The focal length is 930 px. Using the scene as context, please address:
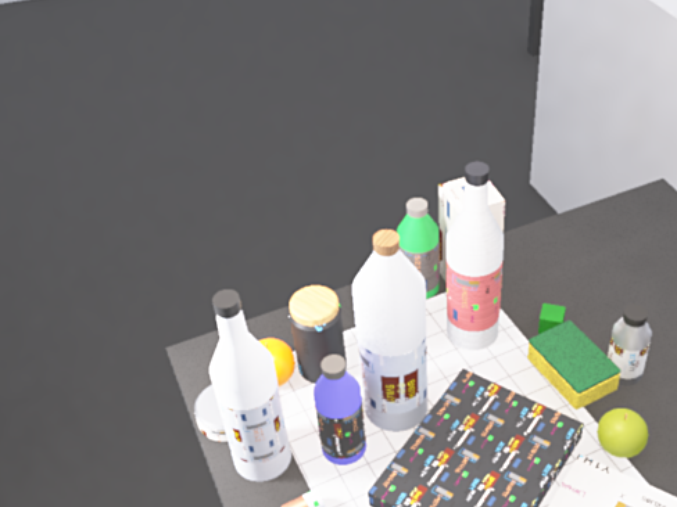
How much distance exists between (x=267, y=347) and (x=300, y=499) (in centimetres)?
22.9

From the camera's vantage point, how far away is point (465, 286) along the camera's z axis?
1.256 meters

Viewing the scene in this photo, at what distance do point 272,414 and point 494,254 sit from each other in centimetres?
35.9

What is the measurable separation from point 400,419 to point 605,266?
1.472 feet

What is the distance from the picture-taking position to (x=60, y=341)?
2.641 metres

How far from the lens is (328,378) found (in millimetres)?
1119

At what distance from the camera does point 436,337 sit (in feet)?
4.479

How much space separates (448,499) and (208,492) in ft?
4.009

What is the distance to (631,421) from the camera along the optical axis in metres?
1.157

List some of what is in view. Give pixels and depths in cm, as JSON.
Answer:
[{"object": "bottle", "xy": [475, 266], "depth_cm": 122.8}, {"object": "block", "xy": [551, 317], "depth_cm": 133.2}, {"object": "box", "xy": [476, 470], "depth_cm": 115.0}]

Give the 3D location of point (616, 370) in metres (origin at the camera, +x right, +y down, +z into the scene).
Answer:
(0.374, 0.158, 1.240)

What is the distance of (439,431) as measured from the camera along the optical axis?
119.8 cm

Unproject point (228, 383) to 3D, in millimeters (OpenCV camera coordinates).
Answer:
(-129, 151, 1079)

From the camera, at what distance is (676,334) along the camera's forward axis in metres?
1.332

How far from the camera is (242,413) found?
3.635 feet
